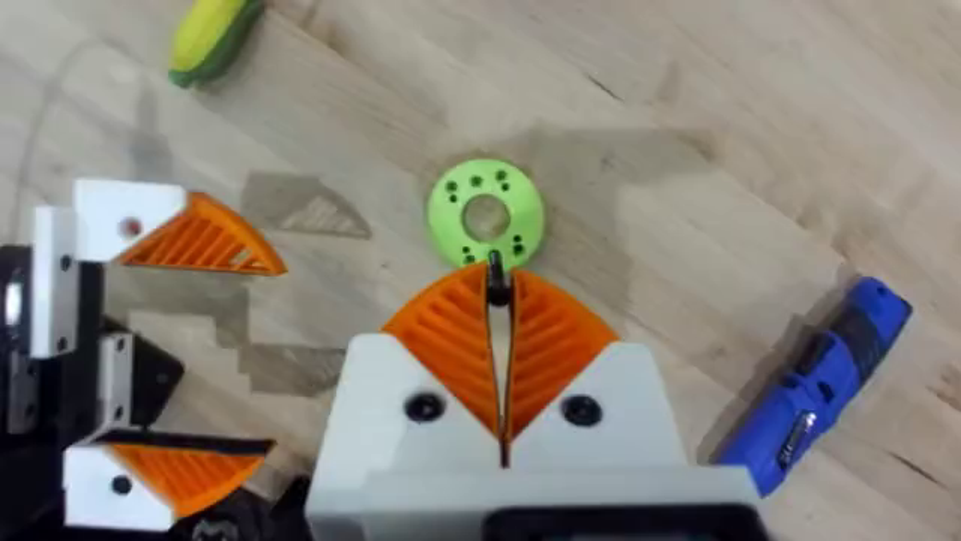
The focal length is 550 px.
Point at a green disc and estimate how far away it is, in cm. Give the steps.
Location: (482, 181)
Edge pixels: (428, 214), (542, 214)
Size in the image = 542 - 428 = 114 px
Physical size: about 8.6 cm
Distance from the camera = focal length * physical size / size in the image = 550 * 8.6 / 114 = 41.5 cm
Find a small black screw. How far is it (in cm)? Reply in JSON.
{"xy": [122, 486], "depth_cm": 27.7}
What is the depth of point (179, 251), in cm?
27.0
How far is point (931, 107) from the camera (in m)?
0.407
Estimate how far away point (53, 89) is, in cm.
42.2
